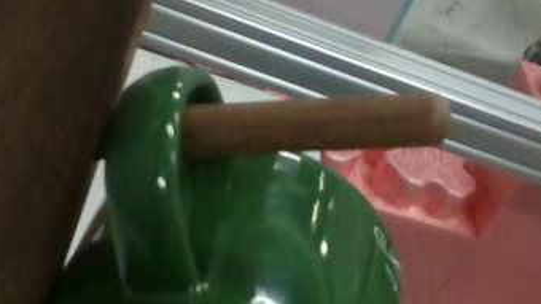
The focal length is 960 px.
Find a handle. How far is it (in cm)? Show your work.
Location: (156, 261)
Edge pixels: (142, 294), (169, 69)
Span in the image = √((169 - 142)² + (294 - 69)²) = 227 px
Actual span ≈ 4.1 cm
Depth = focal length · actual span / span in the image = 960 · 4.1 / 227 = 17.3 cm
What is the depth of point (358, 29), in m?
1.235
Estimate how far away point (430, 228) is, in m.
1.226
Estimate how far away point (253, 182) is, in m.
0.184
